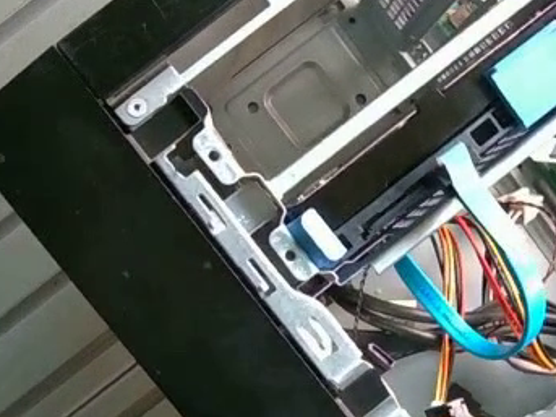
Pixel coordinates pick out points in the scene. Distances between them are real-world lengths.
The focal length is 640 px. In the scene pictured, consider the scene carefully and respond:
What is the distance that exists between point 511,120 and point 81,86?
0.124 metres

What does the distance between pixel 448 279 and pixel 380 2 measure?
146 mm

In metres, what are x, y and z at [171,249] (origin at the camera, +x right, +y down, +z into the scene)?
(-0.028, 0.011, 0.169)

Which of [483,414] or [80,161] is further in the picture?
[483,414]

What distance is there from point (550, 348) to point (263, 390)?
201 millimetres

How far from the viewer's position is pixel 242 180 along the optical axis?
19.0cm

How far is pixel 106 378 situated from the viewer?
339 millimetres

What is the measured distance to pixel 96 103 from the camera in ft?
0.557

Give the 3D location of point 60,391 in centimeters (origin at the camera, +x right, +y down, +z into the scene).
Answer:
(-11.6, 9.8, 33.8)

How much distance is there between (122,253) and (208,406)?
46 millimetres

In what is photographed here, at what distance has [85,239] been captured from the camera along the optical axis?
0.553 ft

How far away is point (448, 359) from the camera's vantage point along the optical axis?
0.881 feet

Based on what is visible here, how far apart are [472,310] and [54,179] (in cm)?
20.0

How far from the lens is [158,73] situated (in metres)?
0.177

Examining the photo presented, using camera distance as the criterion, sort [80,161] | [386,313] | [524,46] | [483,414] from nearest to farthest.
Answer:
[80,161], [524,46], [386,313], [483,414]

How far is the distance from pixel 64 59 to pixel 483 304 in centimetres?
22.7

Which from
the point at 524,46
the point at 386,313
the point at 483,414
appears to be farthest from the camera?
the point at 483,414

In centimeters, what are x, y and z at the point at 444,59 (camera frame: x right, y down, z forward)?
(5.0, -4.4, 19.4)

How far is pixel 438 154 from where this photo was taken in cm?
19.1

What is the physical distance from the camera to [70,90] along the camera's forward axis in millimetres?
169

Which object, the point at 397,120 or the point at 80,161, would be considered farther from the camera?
the point at 397,120

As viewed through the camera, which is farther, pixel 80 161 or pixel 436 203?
pixel 436 203

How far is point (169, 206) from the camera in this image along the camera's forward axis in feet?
0.556
